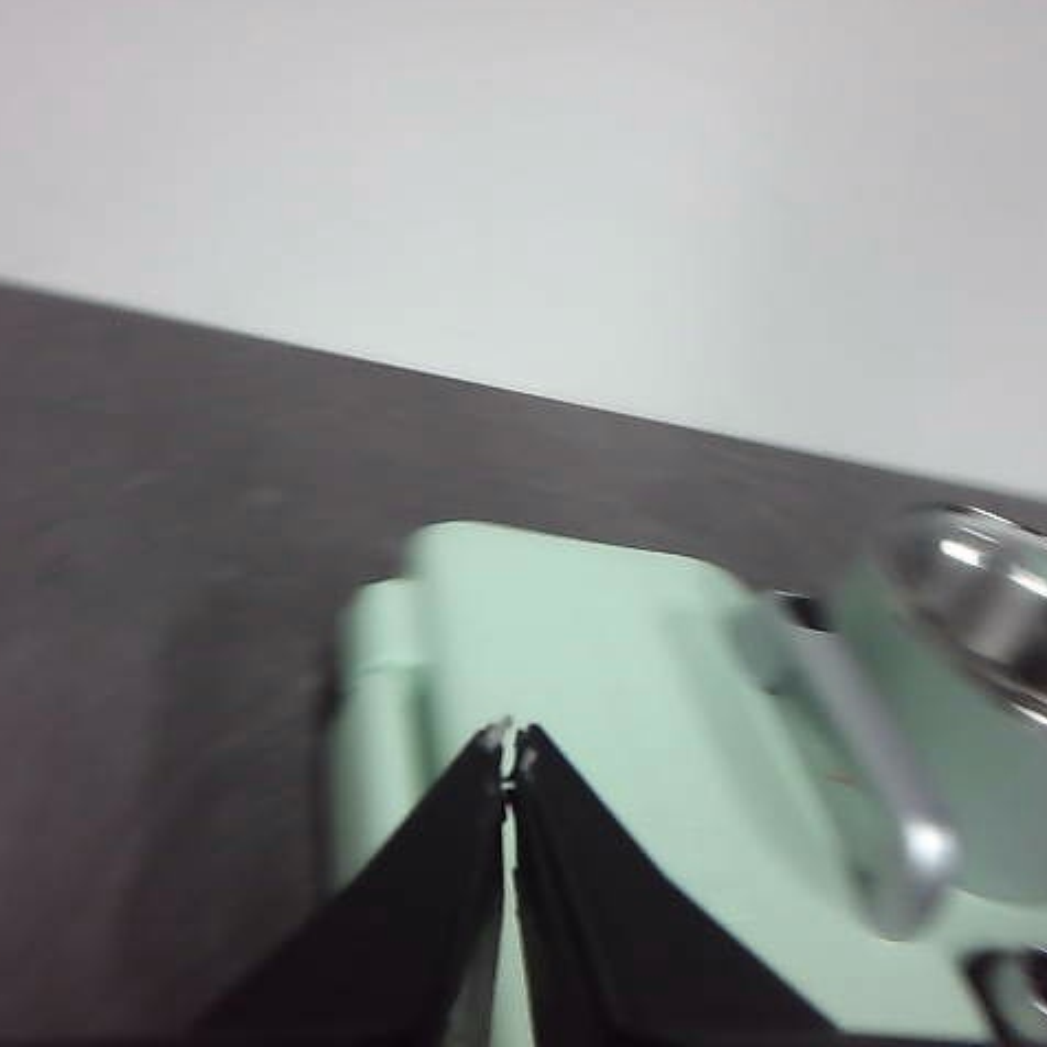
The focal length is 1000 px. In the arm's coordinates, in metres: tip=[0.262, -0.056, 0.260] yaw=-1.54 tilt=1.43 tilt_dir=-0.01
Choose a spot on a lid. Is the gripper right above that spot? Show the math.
Lid: pixel (1043, 616)
Where the gripper would land: below the image
Error right in the image: about 0.272 m
Error up in the image: about 0.278 m
Image right, in the arm's axes = (cos(yaw), sin(yaw)) = (cos(-1.54), sin(-1.54)) = (0.031, -1.000)
Image up, in the arm's axes = (-sin(yaw), cos(yaw)) = (1.000, 0.031)
Move = error right * image right + error up * image up = 0.272 * (0.031, -1.000) + 0.278 * (1.000, 0.031) = (0.286, -0.263) m
Target = tip + move = (0.262, -0.056) + (0.286, -0.263) = (0.548, -0.319) m
Length of the move = sqrt(0.286^2 + (-0.263)^2) = 0.389 m
Lined up (within 0.02 m)? 0.389 >= 0.02, so no
